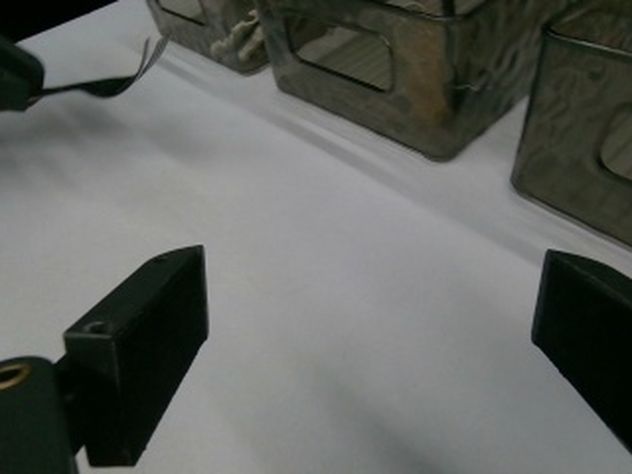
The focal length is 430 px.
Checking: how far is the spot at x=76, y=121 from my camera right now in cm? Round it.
~34 cm

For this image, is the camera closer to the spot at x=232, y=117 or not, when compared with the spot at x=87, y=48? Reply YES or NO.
YES

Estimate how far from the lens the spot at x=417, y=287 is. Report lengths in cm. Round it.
~18 cm

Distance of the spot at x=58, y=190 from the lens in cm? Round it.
~28 cm

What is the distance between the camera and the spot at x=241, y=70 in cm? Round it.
~33 cm

